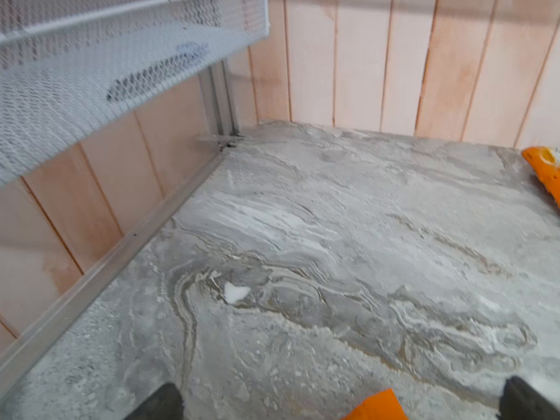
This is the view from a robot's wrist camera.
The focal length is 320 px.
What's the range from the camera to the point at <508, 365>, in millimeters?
around 192 millimeters
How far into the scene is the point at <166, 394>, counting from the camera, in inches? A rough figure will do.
around 4 inches
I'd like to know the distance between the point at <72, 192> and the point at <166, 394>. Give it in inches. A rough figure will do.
around 12 inches
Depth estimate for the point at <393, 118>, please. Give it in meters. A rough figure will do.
around 0.44 meters
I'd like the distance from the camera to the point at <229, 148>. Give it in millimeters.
around 454 millimeters
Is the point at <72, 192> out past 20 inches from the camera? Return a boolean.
false
